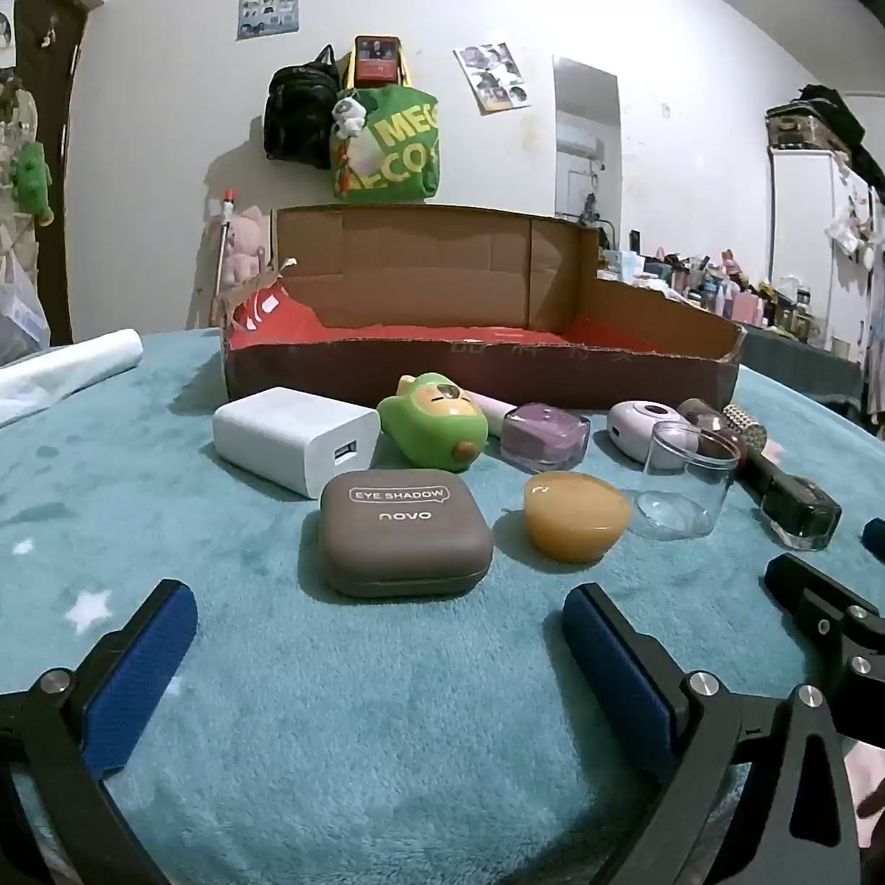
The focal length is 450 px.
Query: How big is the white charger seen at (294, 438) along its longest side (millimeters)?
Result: 69 mm
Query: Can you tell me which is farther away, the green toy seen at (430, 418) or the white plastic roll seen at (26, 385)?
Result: The white plastic roll
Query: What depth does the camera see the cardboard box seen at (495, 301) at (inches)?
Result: 18.4 in
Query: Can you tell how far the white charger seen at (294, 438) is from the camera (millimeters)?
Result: 155 mm
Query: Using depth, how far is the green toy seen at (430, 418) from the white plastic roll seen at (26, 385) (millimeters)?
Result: 279 mm
